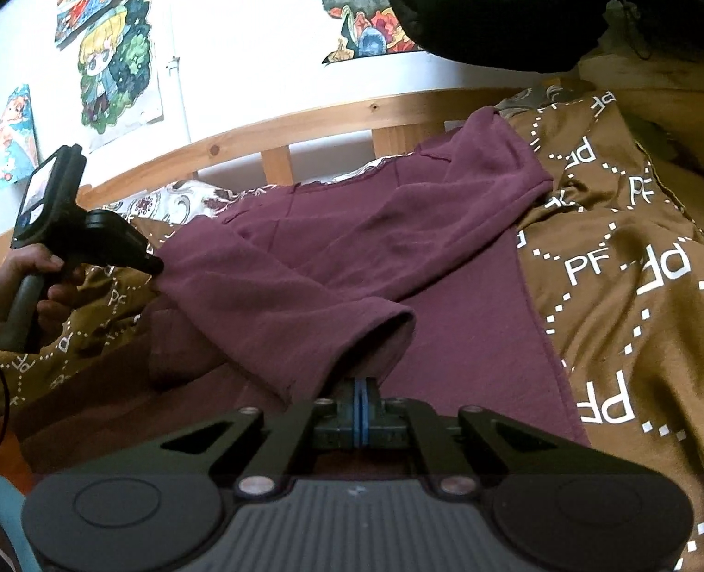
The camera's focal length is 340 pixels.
Is the spot at 613,211 more than 30 cm from where the picture was taken?
a. No
b. Yes
-> a
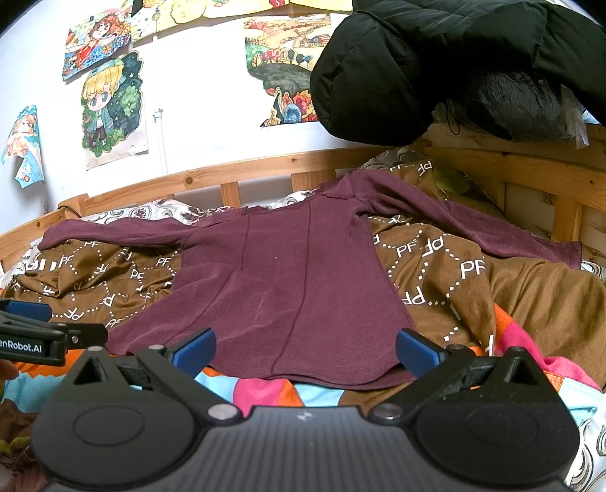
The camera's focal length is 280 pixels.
Is the spot at 414,292 more than 70 cm from where the picture was taken?
a. No
b. Yes
-> a
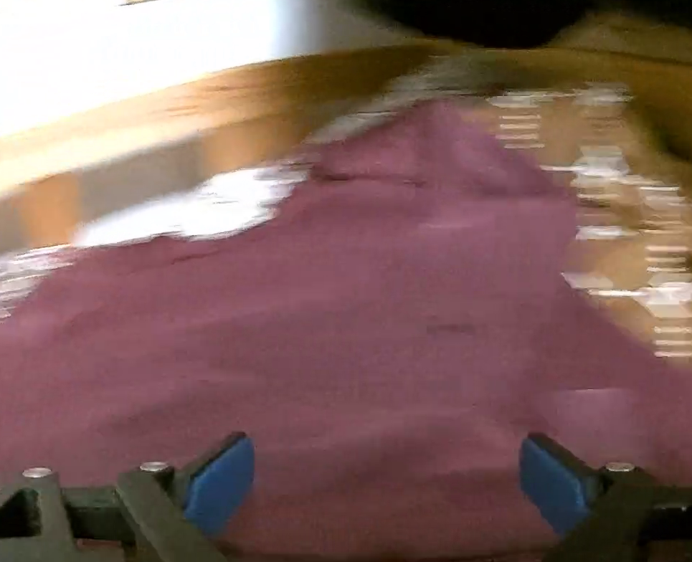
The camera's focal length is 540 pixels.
Is the spot at 599,135 more than 87 cm from where the picture was taken?
a. Yes
b. No
-> b
